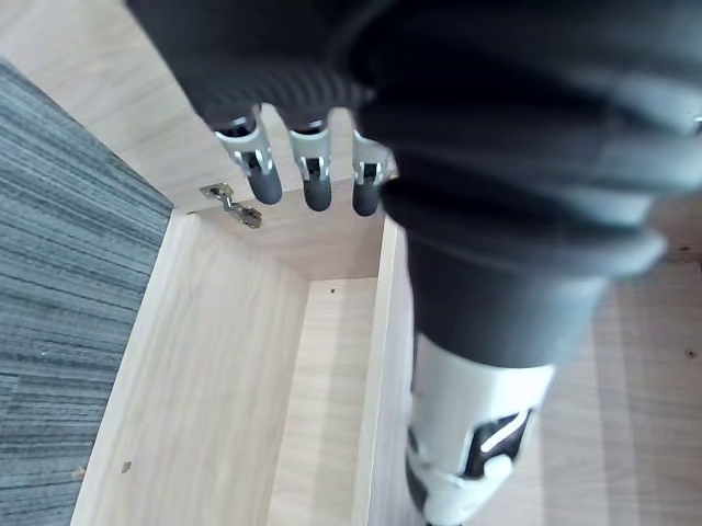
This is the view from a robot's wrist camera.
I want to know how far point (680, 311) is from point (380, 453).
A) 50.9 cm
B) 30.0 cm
A)
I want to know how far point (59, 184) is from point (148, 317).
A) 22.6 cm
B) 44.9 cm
A)
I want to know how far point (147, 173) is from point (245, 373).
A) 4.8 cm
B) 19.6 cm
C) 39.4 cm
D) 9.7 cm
C)
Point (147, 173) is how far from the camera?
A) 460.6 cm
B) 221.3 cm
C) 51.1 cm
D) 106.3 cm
C)
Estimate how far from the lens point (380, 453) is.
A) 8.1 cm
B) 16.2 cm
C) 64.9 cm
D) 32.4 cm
D)
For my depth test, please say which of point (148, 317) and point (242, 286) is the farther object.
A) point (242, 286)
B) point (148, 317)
A)
